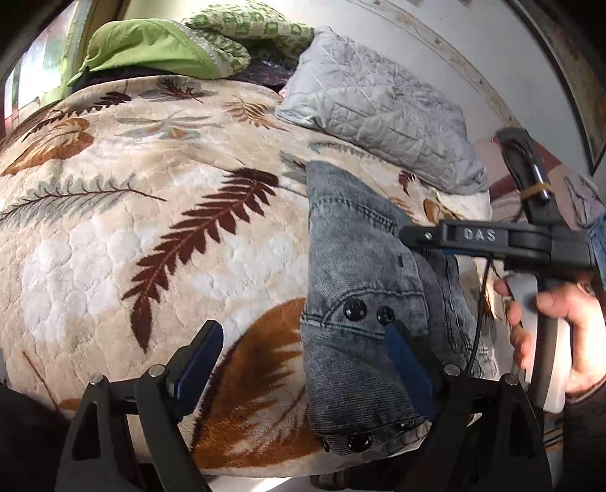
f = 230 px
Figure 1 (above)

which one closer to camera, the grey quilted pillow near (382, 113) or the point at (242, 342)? point at (242, 342)
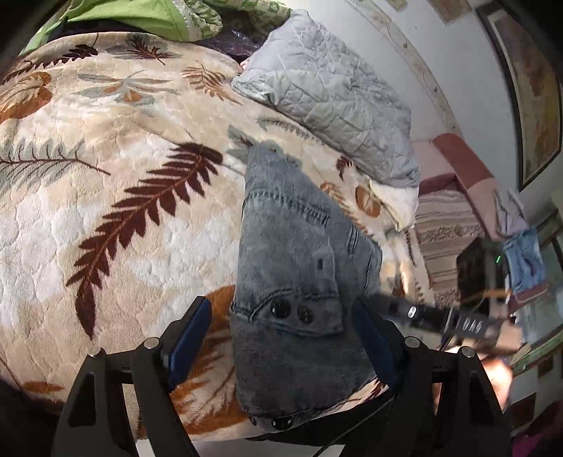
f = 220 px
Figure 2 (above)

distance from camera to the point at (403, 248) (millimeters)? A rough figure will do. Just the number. 555
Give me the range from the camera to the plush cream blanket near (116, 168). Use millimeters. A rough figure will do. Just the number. 139
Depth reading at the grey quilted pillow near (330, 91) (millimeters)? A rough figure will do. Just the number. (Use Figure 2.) 425
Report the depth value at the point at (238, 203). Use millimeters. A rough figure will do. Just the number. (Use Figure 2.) 224
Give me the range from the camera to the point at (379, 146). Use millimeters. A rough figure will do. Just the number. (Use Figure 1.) 499
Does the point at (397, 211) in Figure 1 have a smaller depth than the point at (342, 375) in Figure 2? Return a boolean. false
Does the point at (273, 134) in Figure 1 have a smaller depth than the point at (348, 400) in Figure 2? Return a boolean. false
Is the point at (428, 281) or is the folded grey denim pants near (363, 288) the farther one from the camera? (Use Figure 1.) point at (428, 281)
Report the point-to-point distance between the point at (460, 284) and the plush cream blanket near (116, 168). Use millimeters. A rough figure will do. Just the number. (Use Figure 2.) 382
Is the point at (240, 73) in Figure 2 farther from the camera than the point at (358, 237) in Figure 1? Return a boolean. true
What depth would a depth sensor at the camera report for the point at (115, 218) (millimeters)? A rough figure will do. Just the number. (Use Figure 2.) 126
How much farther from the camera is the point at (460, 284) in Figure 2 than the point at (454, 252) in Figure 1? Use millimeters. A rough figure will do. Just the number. 50
